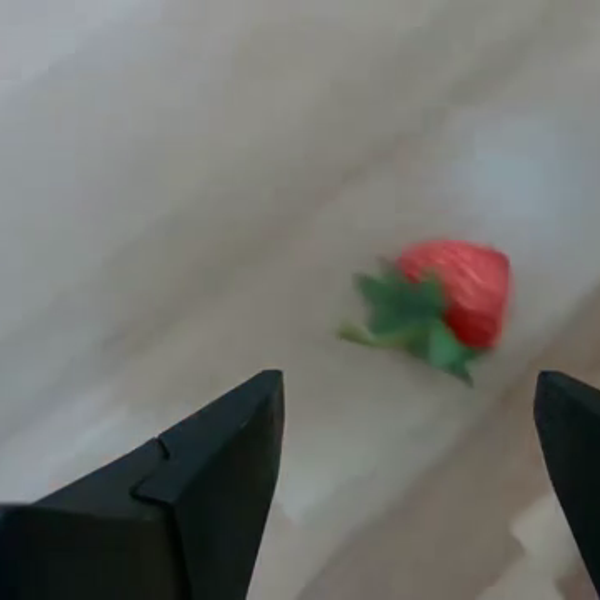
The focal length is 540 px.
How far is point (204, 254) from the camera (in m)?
0.15
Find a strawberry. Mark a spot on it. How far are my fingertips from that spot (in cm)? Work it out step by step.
Where the fingertips would meet: at (422, 399), depth ≈ 11.0 cm
Strawberry: at (437, 297), depth ≈ 15.1 cm
Ahead = object depth - fingertip depth = 15.1 - 11.0 = 4.1 cm
Right of the fingertips ≈ 0.8 cm
Down from the fingertips ≈ -2.1 cm
Total distance = √(ahead² + right² + down²) = √(4.1² + 0.8² + (-2.1)²) = 4.7 cm
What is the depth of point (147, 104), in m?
0.14
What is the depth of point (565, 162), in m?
0.16
